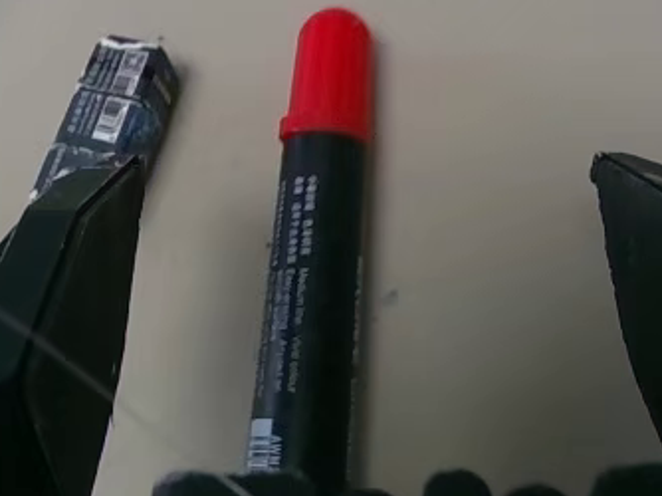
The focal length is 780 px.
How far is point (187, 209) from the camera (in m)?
0.164
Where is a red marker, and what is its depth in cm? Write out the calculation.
Location: (314, 239)
Edges: (270, 247), (364, 256)
Apparent span = √((364 − 270)² + (256 − 247)²) = 94 px
Real span ≈ 1.8 cm
Depth = focal length × real span / apparent span = 780 × 1.8 / 94 = 14.9 cm
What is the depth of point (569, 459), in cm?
13.7
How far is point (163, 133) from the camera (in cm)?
17.2
